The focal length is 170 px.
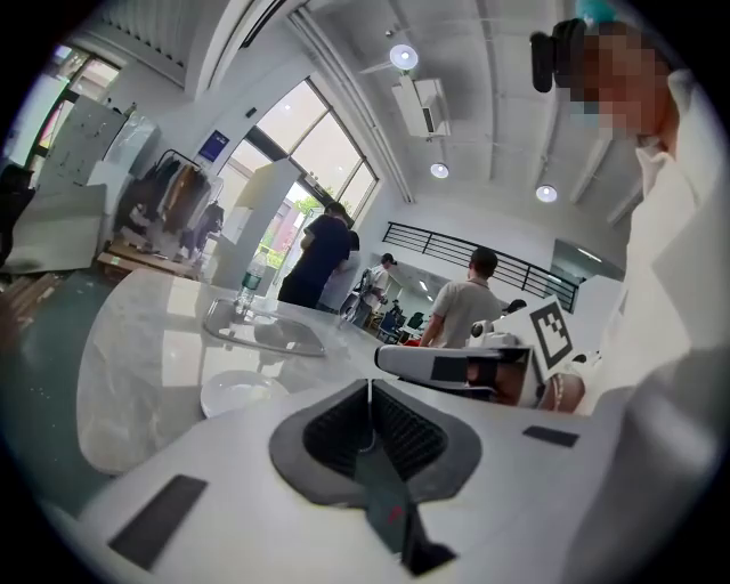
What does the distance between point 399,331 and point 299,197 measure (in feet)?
13.11

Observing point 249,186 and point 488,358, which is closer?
point 488,358

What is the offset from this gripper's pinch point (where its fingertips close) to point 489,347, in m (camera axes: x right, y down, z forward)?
(0.119, 0.004, 0.041)

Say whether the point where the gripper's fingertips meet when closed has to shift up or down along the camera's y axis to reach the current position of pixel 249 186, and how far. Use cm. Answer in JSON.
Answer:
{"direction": "up", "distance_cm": 149.1}

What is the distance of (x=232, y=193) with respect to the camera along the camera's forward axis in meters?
2.36

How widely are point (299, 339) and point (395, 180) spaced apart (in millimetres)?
6128

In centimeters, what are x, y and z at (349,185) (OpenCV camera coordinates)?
(-50.1, -303.1, 439.1)

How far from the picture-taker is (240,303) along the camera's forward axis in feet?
1.83

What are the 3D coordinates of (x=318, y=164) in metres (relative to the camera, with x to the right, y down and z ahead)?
(-1.155, -3.040, 3.459)

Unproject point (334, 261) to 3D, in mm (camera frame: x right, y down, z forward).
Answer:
(-296, -276, 1530)

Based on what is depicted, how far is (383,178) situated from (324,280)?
4.92 m

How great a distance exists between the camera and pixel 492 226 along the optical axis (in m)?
4.28

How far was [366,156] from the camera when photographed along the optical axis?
4256mm

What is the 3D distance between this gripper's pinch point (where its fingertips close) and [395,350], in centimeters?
4.0

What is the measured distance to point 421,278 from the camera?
5724 millimetres

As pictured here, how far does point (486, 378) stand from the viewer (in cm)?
12.6

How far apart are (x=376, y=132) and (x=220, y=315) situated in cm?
521.3

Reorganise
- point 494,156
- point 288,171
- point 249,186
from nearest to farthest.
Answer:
1. point 288,171
2. point 249,186
3. point 494,156

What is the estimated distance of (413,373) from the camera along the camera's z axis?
5.25 inches

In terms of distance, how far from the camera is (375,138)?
144.74 inches

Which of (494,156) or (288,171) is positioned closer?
(288,171)

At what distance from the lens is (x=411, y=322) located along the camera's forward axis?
12.799 feet

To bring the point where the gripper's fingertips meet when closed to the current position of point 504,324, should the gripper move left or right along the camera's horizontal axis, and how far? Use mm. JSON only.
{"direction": "right", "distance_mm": 146}

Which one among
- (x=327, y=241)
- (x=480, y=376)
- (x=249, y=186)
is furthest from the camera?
(x=249, y=186)

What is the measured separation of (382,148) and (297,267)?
469.5cm

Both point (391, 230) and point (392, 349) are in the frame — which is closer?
point (392, 349)

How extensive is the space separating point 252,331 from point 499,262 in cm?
540.0
